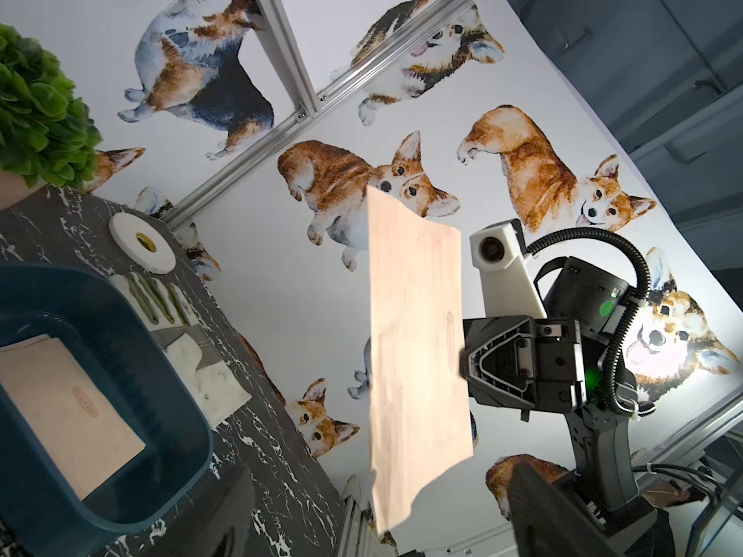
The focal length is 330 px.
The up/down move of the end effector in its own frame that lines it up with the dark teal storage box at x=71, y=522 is 6 inches down.
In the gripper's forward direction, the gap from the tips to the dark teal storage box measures 3 inches.
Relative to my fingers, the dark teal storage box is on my left.
